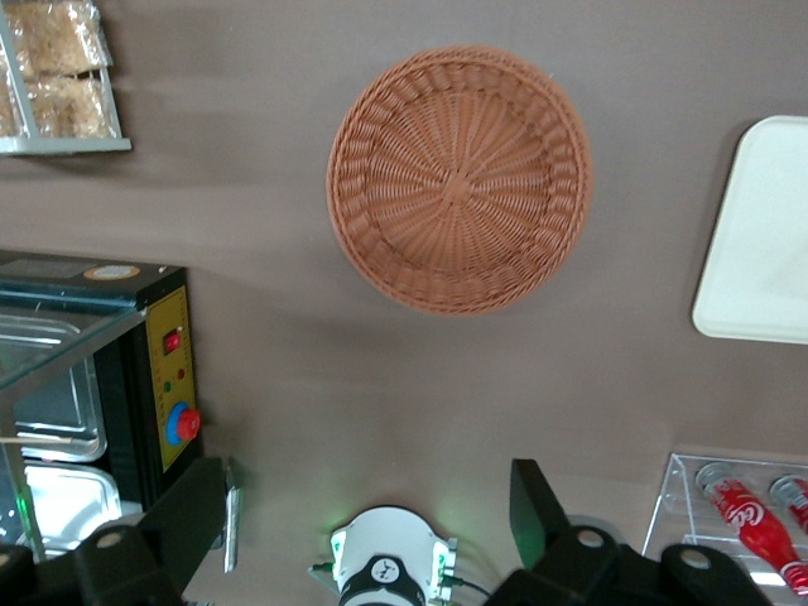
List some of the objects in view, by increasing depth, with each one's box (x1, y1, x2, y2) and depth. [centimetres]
- light gray rack: [0, 1, 131, 155], 46.8 cm
- black toaster oven: [0, 251, 202, 556], 57.2 cm
- round wicker basket: [327, 45, 592, 314], 58.4 cm
- red soda bottle: [696, 463, 808, 596], 59.3 cm
- white plastic tray: [693, 116, 808, 343], 61.3 cm
- silver metal tray: [0, 313, 106, 462], 62.3 cm
- clear plastic bin: [643, 453, 808, 606], 73.4 cm

